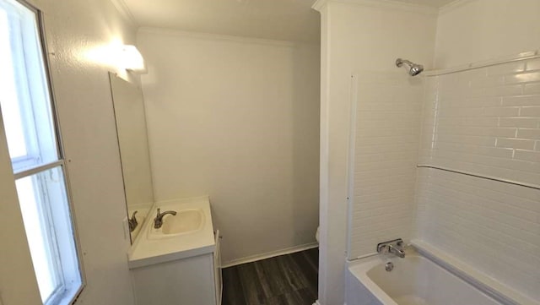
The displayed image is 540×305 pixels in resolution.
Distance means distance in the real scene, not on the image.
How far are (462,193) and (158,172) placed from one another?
2.56 meters

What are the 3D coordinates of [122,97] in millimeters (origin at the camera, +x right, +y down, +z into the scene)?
(-994, -370, 1458)

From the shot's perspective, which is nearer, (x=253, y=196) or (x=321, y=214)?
(x=321, y=214)

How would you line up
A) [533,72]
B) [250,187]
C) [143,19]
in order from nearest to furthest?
[533,72] < [143,19] < [250,187]

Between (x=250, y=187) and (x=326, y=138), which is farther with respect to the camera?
(x=250, y=187)

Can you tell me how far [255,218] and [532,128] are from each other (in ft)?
7.47

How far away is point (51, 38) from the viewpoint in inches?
29.8

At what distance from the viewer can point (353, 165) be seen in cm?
162

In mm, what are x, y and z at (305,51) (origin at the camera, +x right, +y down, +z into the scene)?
(401, -1122, 2414)

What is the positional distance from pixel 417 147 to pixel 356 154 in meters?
0.58

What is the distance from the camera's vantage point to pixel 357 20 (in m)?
1.51

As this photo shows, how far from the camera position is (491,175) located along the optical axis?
4.60ft

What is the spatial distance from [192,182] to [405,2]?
2.36 meters

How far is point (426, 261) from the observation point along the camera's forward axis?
1.77 metres

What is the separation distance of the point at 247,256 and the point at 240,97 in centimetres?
181

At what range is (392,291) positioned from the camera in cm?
176

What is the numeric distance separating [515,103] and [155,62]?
2.68 m

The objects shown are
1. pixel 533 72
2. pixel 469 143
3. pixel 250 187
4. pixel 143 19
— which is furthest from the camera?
pixel 250 187

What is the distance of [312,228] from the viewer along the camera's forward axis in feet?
9.05

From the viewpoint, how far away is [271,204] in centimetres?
253

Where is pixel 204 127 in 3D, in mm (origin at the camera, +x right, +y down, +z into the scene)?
(-669, -259, 2211)

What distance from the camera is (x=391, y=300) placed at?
1.39m

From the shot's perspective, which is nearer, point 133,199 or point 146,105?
point 133,199
